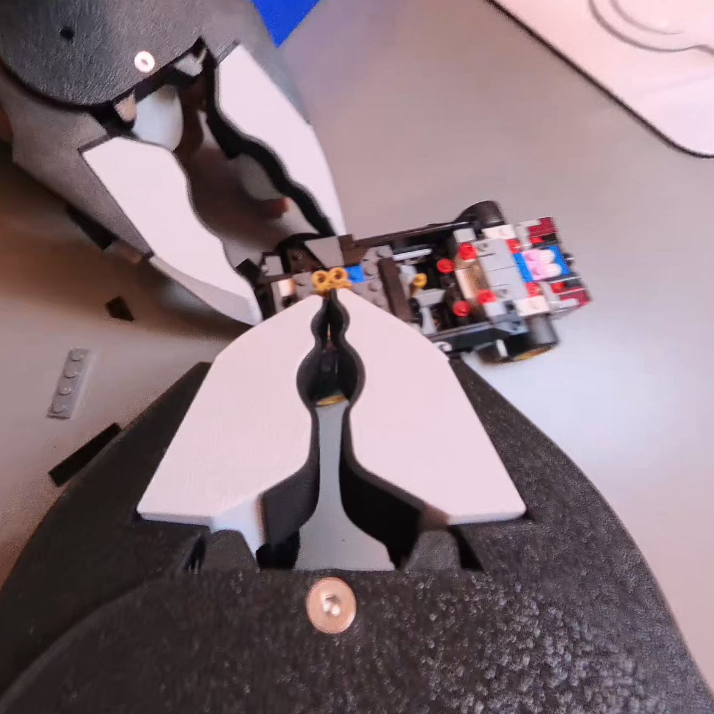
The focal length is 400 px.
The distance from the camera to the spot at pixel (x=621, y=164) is 25.0 cm.
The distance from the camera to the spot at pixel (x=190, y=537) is 6.2 cm.
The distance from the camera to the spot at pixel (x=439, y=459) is 7.6 cm.
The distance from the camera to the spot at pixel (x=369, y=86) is 24.9 cm.
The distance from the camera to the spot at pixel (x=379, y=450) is 7.6 cm.
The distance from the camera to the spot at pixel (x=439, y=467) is 7.4 cm.
